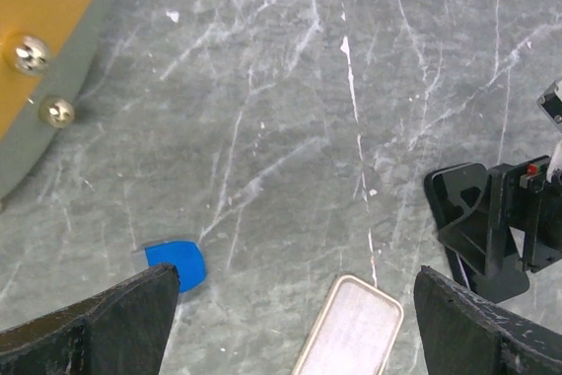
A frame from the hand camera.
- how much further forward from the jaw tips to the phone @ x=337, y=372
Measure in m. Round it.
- I'd say 0.06 m.
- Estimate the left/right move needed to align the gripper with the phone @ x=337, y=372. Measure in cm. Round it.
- Estimate: 3 cm right.
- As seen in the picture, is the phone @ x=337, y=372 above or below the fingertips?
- The phone @ x=337, y=372 appears below the fingertips in the picture.
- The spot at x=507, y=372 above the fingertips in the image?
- No.
